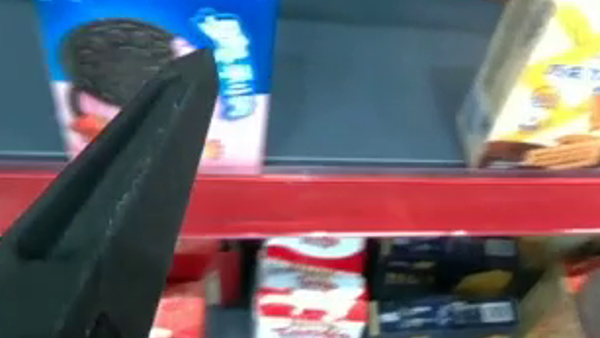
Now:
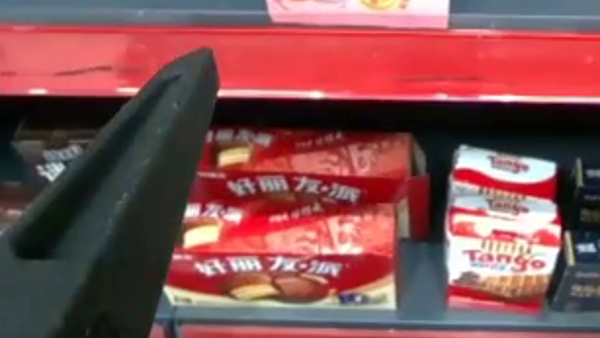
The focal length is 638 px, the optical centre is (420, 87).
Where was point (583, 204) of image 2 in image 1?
[389, 269]
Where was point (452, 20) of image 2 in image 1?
[264, 169]
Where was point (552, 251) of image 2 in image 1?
[357, 325]
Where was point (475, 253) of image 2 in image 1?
[285, 329]
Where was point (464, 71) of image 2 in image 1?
[274, 212]
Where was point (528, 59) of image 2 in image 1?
[334, 201]
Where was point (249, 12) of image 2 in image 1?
[49, 154]
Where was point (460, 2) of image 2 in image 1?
[272, 143]
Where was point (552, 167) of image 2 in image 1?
[359, 240]
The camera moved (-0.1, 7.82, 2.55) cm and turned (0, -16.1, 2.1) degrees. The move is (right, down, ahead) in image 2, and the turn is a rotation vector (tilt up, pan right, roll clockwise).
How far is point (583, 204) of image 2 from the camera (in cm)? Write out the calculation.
Match in image 1: (389, 269)
Lens distortion: small
Without the rotation = (389, 269) rotated by (0, 16.1, -2.1) degrees = (578, 272)
Disparity in y = 272 - 204 = 68 px
Pixels from centre = 272 - 87 = 185 px
Depth = (focal length * move down - pixels from centre * move ahead) / disparity = (638 * 7.82 - 185 * 2.55) / 68 = (4989.16 - 471.75) / 68 = 4517.41 / 68 = 66.4 cm
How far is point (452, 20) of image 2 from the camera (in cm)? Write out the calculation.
Match in image 1: (264, 169)
Lens distortion: small
Without the rotation = (264, 169) rotated by (0, 16.1, -2.1) degrees = (449, 169)
Disparity in y = 169 - 20 = 149 px
Pixels from centre = 169 - 87 = 82 px
Depth = (focal length * move down - pixels from centre * move ahead) / disparity = (638 * 7.82 - 82 * 2.55) / 149 = (4989.16 - 209.1) / 149 = 4780.06 / 149 = 32.1 cm
